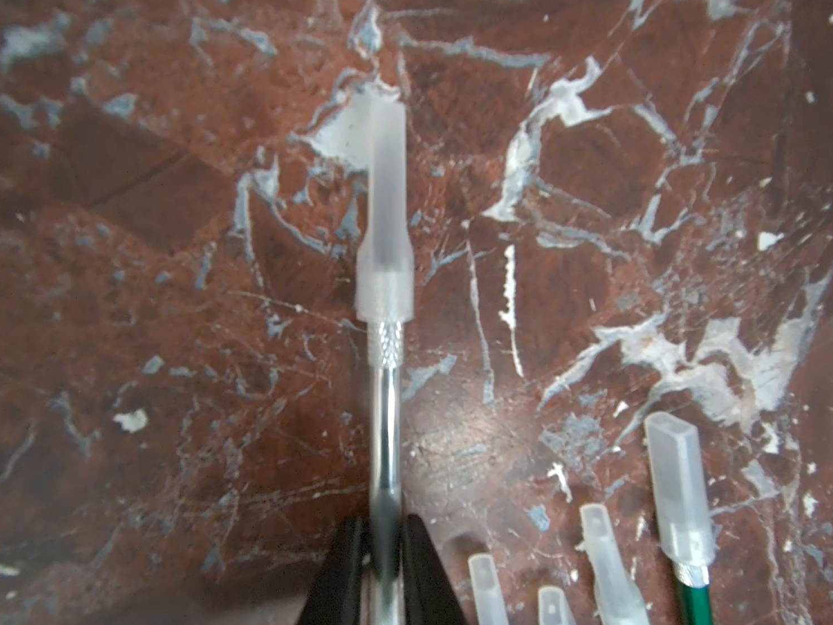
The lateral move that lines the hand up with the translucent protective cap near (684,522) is 3.3 in right.
